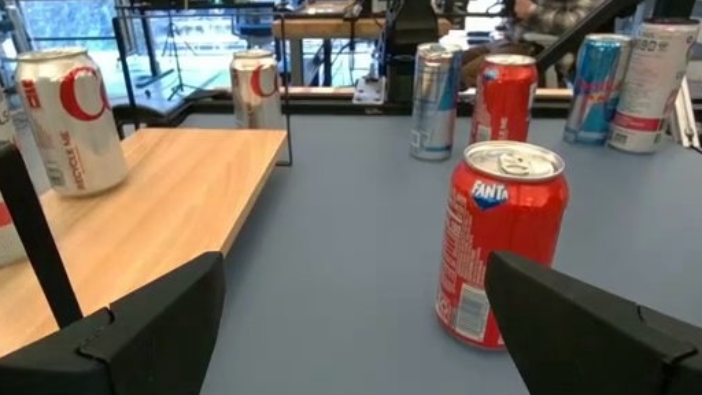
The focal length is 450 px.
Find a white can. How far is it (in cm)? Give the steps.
Location: (664, 43)
Endpoints: (628, 151), (672, 19)
Size in the image = sqrt((672 - 628)^2 + (151 - 19)^2) = 139 px
Actual size ≈ 15.7 cm
Distance from the camera = focal length * actual size / size in the image = 450 * 15.7 / 139 = 50.8 cm
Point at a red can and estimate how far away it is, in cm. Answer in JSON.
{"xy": [509, 189], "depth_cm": 23.1}
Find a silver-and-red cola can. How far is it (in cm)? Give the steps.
Location: (61, 87)
Endpoints: (50, 50), (92, 193)
Size in the image = sqrt((92 - 50)^2 + (193 - 50)^2) = 149 px
Actual size ≈ 12.0 cm
Distance from the camera = focal length * actual size / size in the image = 450 * 12.0 / 149 = 36.2 cm
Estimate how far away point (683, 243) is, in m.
0.382
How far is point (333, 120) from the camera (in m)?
0.700
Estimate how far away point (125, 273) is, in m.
0.294
